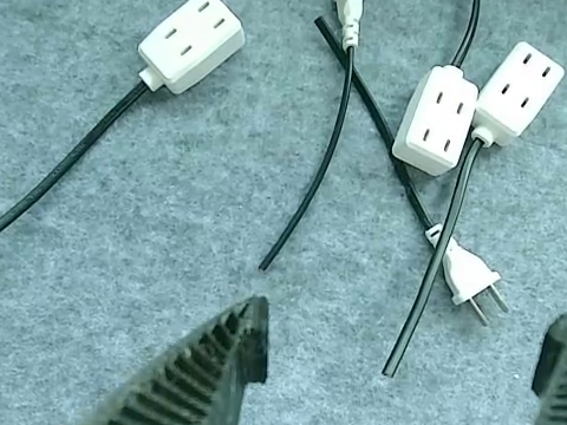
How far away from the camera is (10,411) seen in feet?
0.816

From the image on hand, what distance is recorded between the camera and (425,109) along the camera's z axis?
257 mm

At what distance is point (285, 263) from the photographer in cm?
26.3

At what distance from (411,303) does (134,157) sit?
0.514 ft

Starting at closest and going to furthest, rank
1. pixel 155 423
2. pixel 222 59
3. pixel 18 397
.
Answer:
pixel 155 423, pixel 18 397, pixel 222 59

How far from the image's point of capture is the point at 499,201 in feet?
0.891

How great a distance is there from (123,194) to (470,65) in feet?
0.640

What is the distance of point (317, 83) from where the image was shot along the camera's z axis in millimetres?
281

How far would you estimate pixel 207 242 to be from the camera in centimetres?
26.4

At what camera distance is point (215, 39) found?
0.266m

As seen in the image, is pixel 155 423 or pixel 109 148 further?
pixel 109 148

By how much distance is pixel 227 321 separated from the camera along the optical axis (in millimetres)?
110

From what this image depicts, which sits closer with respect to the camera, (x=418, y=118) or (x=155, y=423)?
(x=155, y=423)

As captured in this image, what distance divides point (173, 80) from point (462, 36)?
15.8 cm

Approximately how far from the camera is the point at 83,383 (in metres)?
0.252

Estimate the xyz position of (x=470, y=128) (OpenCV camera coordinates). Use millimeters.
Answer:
(98, -44, 276)

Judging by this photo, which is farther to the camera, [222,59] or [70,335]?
[222,59]

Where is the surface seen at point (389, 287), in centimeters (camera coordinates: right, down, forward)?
(5.2, 3.7, 26.2)

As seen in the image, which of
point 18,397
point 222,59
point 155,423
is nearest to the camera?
point 155,423

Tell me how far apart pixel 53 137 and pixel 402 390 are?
21.1 cm

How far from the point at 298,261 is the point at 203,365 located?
167 mm

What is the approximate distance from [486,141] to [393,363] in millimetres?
120

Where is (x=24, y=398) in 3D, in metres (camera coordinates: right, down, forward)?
(-0.118, 0.085, 0.250)
